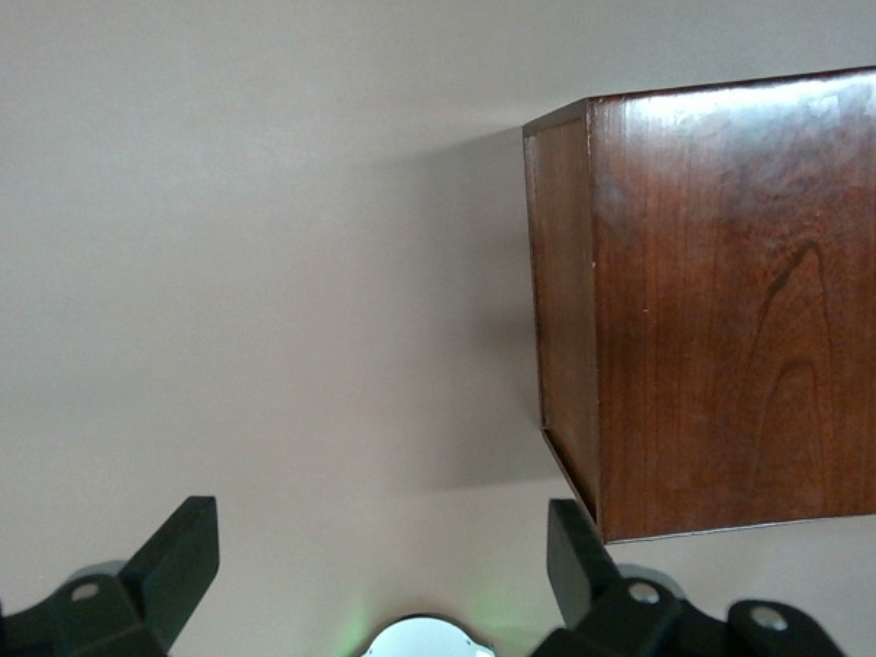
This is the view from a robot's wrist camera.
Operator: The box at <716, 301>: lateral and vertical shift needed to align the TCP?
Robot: Right: 23 cm, then up: 5 cm.
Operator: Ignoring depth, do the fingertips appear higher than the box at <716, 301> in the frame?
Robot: No.
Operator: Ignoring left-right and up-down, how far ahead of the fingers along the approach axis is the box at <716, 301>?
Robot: 25 cm.
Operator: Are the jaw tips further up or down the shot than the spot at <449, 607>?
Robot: Up.
